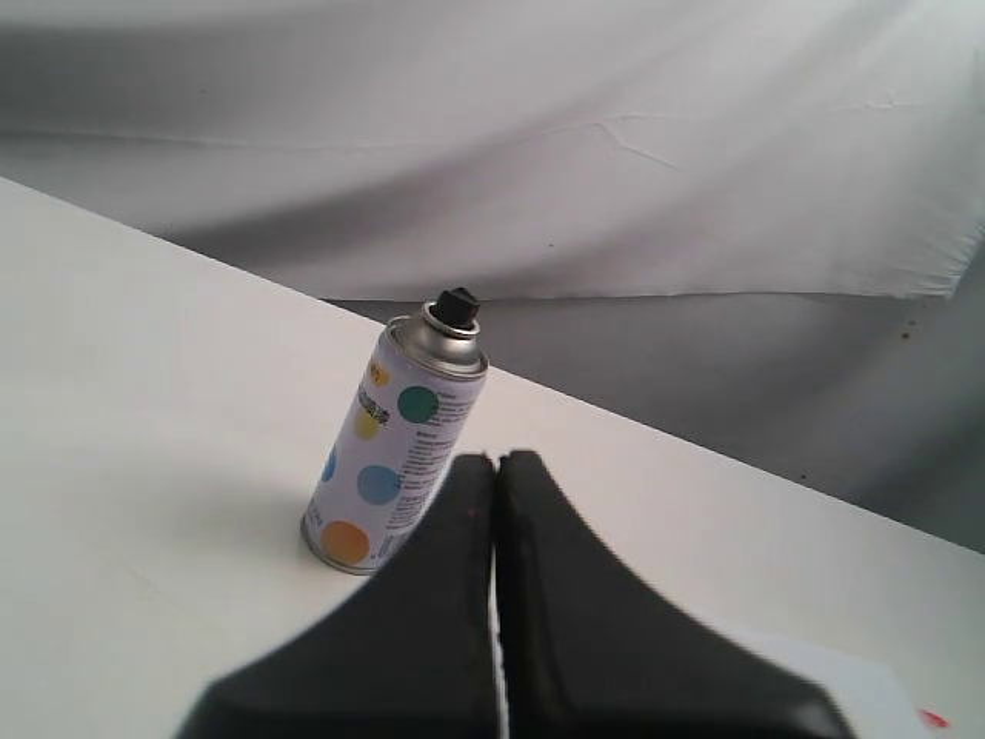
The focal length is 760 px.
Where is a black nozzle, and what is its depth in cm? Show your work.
Pixel: (456, 308)
Edge pixels: (438, 301), (476, 313)
Apparent span = sqrt((476 - 438)^2 + (313 - 301)^2) = 40 px
True span ≈ 2.0 cm
Distance = focal length * true span / apparent span = 760 * 2.0 / 40 = 38.0 cm
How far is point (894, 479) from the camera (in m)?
1.137
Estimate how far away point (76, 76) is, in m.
0.838
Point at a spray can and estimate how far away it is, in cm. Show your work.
Pixel: (419, 388)
Edge pixels: (335, 566), (464, 290)
Apparent span = sqrt((464 - 335)^2 + (566 - 290)^2) = 305 px
True span ≈ 16.3 cm
Distance = focal length * true span / apparent span = 760 * 16.3 / 305 = 40.6 cm
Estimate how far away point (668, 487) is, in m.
0.655
